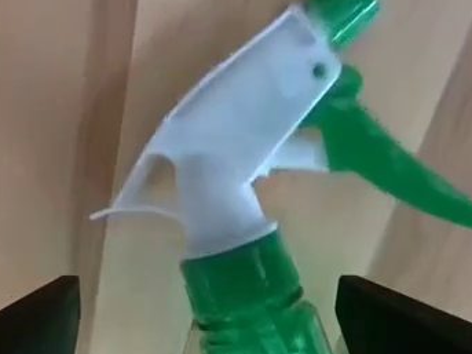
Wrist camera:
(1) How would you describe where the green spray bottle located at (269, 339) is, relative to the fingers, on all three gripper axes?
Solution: 14 millimeters to the right; 16 millimeters down; 3 millimeters forward.
